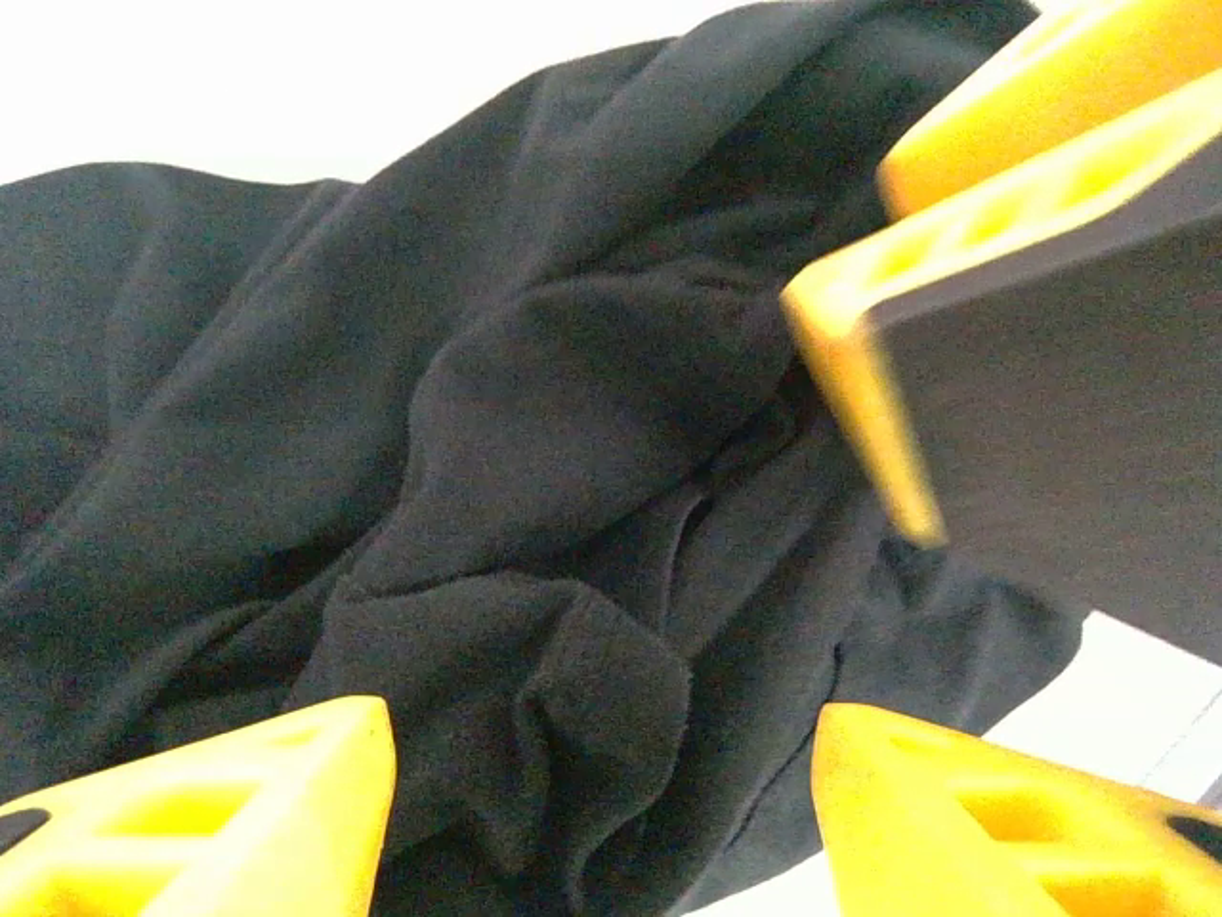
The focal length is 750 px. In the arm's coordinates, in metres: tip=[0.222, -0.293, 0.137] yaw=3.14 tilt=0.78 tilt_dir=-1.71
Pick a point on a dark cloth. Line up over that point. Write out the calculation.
Dark cloth: pixel (461, 438)
Where the gripper would land: (581, 733)
Gap right in the image: about -0.023 m
Gap up in the image: about 0.058 m
Image right, in the arm's axes = (cos(yaw), sin(yaw)) = (cos(3.14), sin(3.14)) = (-1.000, 0.002)
Image up, in the arm's axes = (-sin(yaw), cos(yaw)) = (-0.002, -1.000)
Move = gap right * image right + gap up * image up = -0.023 * (-1.000, 0.002) + 0.058 * (-0.002, -1.000) = (0.023, -0.058) m
Goal = tip + move = (0.222, -0.293) + (0.023, -0.058) = (0.245, -0.351) m
Distance to move = sqrt(0.023^2 + (-0.058)^2) = 0.062 m
Lined up before moving (within 0.02 m)? 0.062 >= 0.02, so no
